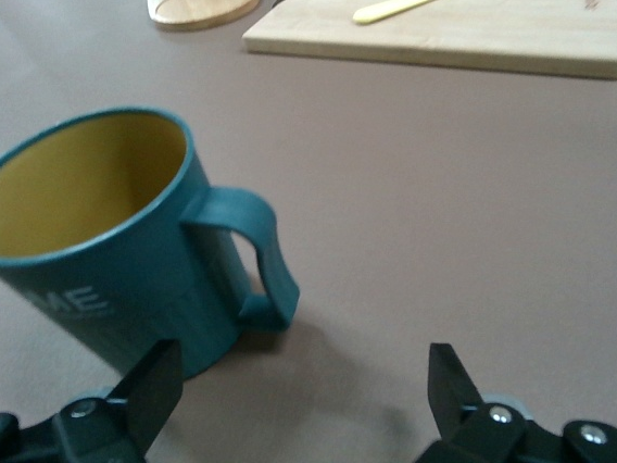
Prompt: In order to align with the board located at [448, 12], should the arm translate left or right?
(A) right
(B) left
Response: (A) right

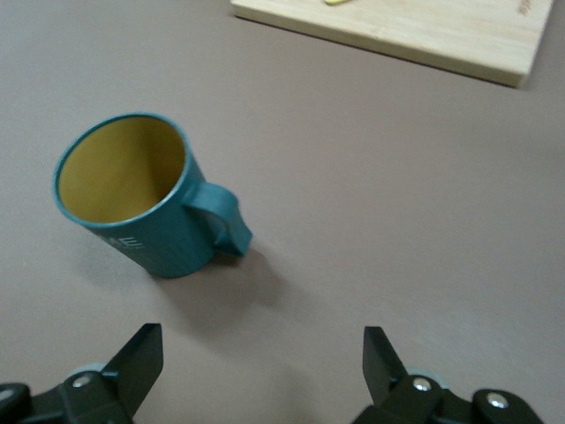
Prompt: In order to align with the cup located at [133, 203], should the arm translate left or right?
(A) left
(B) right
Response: (A) left

